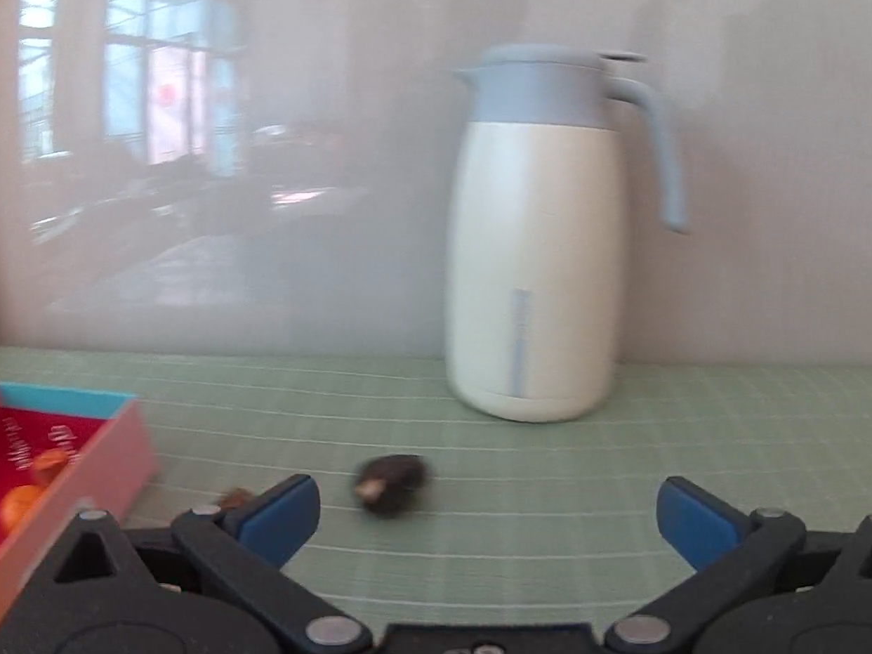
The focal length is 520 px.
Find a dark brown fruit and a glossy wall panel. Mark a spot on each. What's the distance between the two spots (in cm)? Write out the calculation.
Dark brown fruit: at (390, 482), depth ≈ 25.9 cm
Glossy wall panel: at (292, 197), depth ≈ 42.6 cm
Offset in the image plane ≈ 24.2 cm
Depth offset = 42.6 − 25.9 = 16.7 cm
Total distance = √(offset in the image plane² + depth offset²) = √(24.2² + 16.7²) = 29.4 cm
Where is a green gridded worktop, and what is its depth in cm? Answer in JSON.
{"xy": [783, 442], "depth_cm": 34.0}
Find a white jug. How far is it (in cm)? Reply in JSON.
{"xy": [538, 260], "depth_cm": 32.0}
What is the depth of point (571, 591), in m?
0.23
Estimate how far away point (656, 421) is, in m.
0.37
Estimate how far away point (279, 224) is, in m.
0.44
